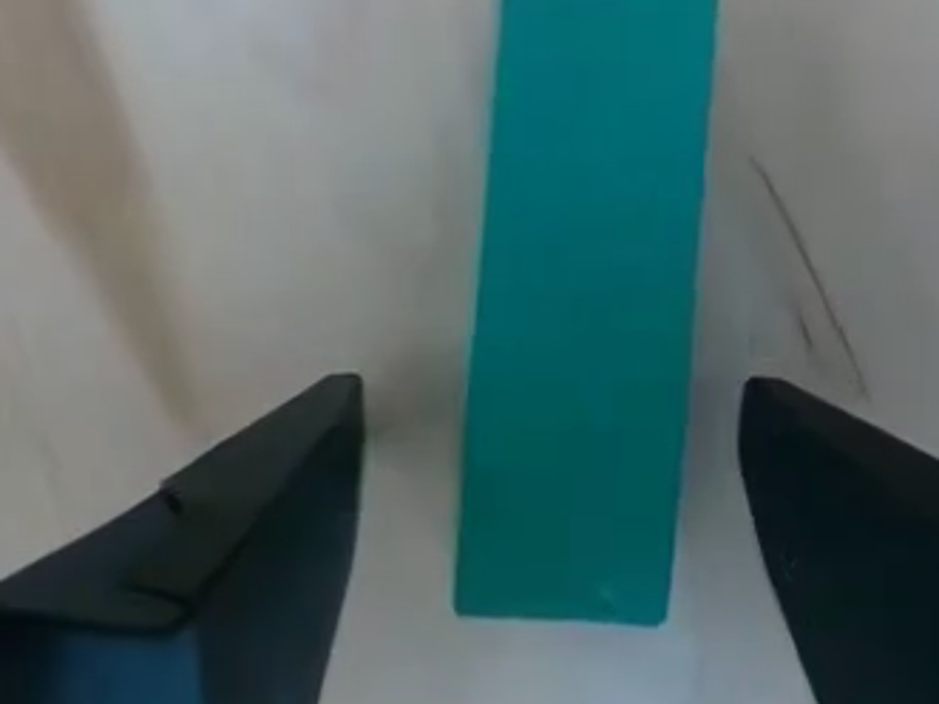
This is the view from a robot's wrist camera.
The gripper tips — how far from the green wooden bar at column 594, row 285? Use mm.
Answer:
19 millimetres
